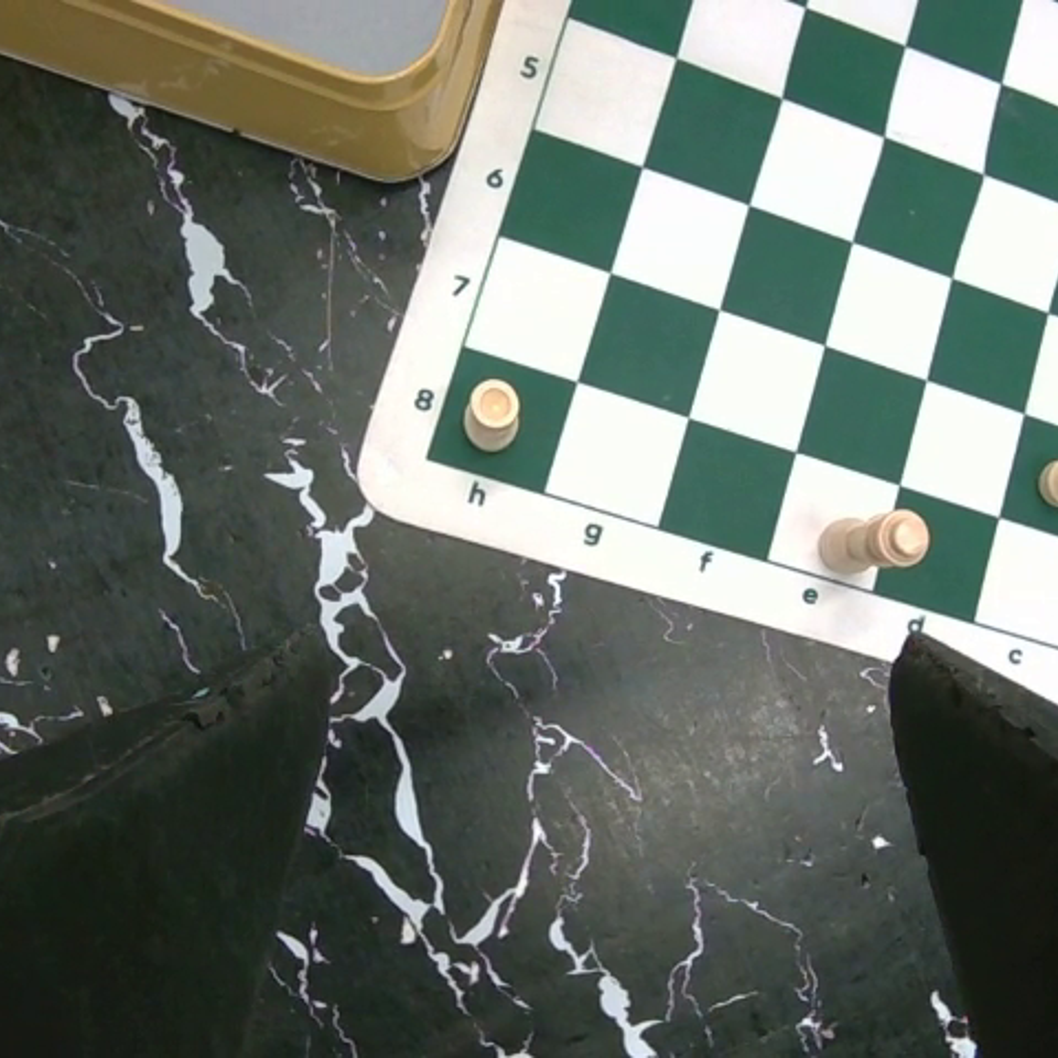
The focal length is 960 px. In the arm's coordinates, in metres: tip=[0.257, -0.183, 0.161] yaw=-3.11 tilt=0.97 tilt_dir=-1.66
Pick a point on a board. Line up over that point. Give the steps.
Board: at (869, 252)
Spot straight below the gripper: (531, 634)
Offset right in the image ≈ 0.110 m
Offset up in the image ≈ 0.126 m
Image right, in the arm's axes = (cos(yaw), sin(yaw)) = (cos(-3.11), sin(-3.11)) = (-1.000, -0.032)
Image up, in the arm's axes = (-sin(yaw), cos(yaw)) = (0.032, -1.000)
Move = offset right × image right + offset up × image up = 0.110 × (-1.000, -0.032) + 0.126 × (0.032, -1.000) = (-0.106, -0.130) m
Target = tip + move = (0.257, -0.183) + (-0.106, -0.130) = (0.151, -0.313) m
Length of the move = √((-0.106)² + (-0.130)²) = 0.168 m
Already lined up (within 0.02 m)? 0.168 ≥ 0.02, so no
